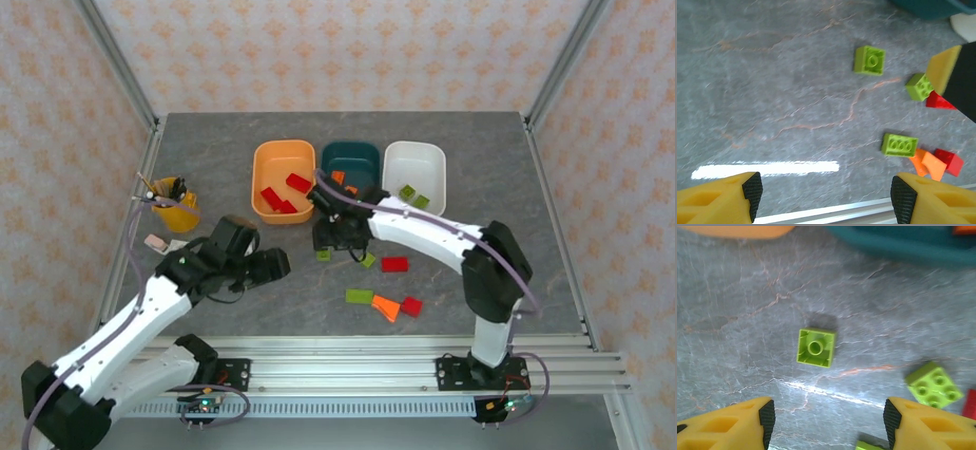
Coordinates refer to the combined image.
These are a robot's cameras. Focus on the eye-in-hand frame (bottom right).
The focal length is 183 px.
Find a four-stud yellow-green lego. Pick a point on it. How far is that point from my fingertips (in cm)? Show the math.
Where the fingertips would meet: at (829, 405), depth ≈ 9.3 cm
Four-stud yellow-green lego: at (933, 384), depth ≈ 15.2 cm
Forward = object depth - fingertip depth = 15.2 - 9.3 = 5.9 cm
Right of the fingertips ≈ 8.8 cm
Down from the fingertips ≈ 0.5 cm
Total distance = √(forward² + right² + down²) = √(5.9² + 8.8² + 0.5²) = 10.6 cm
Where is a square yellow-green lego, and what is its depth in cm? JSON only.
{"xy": [815, 347], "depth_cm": 17.1}
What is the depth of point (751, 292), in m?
0.19
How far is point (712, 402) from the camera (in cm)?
22.6
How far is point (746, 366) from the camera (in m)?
0.21
